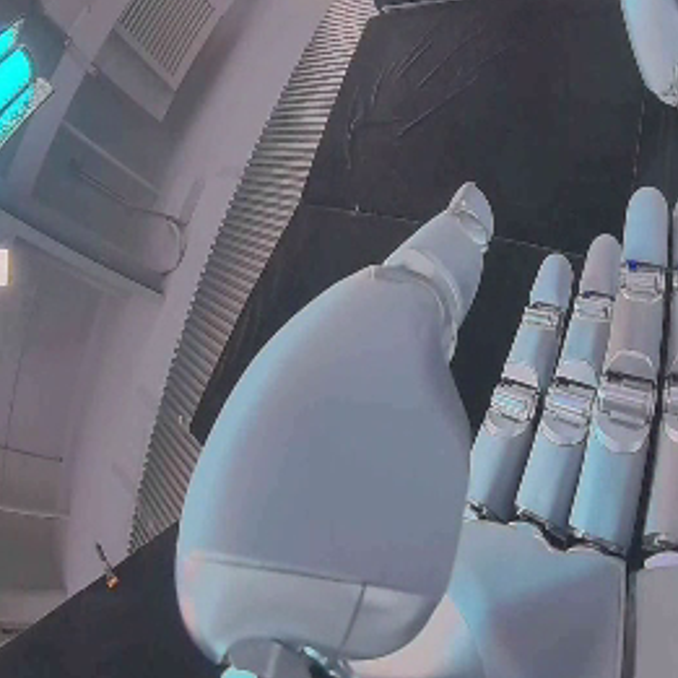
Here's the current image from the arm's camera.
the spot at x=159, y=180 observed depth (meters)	1.90
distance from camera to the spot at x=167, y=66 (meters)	1.82
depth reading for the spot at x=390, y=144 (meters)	1.01
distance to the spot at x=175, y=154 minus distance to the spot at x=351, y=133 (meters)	0.76
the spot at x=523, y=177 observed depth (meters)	0.73
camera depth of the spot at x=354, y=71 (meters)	1.22
